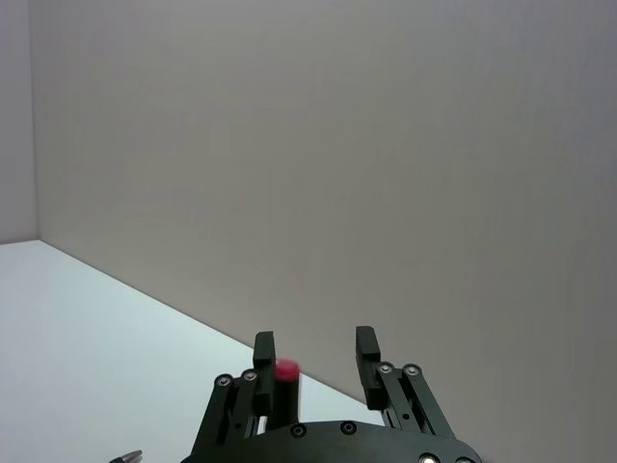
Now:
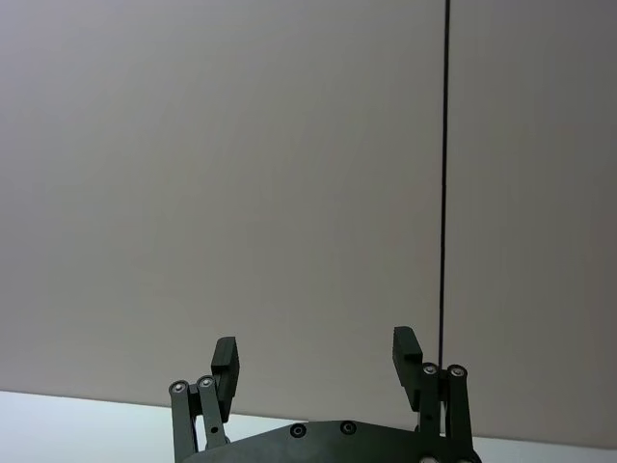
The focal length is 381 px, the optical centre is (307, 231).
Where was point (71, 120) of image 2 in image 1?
[299, 16]
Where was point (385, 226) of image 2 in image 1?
out of view
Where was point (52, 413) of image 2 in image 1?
[175, 327]
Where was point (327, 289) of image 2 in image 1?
[558, 289]
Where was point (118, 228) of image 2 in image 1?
[306, 148]
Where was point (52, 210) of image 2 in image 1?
[244, 115]
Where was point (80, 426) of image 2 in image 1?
[198, 350]
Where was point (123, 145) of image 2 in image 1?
[348, 51]
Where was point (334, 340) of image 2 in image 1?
[540, 362]
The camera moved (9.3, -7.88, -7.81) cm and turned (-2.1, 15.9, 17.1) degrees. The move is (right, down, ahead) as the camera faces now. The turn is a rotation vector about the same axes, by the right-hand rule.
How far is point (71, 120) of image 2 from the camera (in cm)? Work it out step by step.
Same point in image 1: (299, 16)
Lens distortion: small
With the camera's turn undone = (299, 16) rotated by (2.1, -15.9, -17.1) degrees = (117, 11)
Parallax in y = 11 - 120 = -109 px
Pixels from centre = 11 - 231 = -220 px
Depth = (focal length * move down - pixels from centre * move ahead) / parallax = (381 * (-7.88) - (-220) * (-7.81)) / (-109) = (-3002.28 - 1718.2) / (-109) = -4720.48 / (-109) = 43.3 cm
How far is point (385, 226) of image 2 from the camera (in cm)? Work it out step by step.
Same point in image 1: out of view, so can't triangulate
Estimated depth: about 38.9 cm
